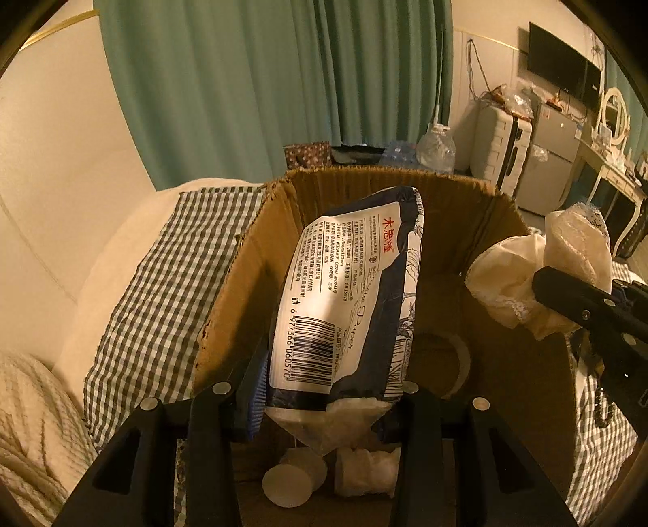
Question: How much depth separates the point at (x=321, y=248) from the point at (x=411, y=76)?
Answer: I'd say 104.2 cm.

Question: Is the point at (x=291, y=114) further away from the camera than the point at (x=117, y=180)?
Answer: Yes

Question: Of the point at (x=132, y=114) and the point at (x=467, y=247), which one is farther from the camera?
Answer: The point at (x=132, y=114) is further away.

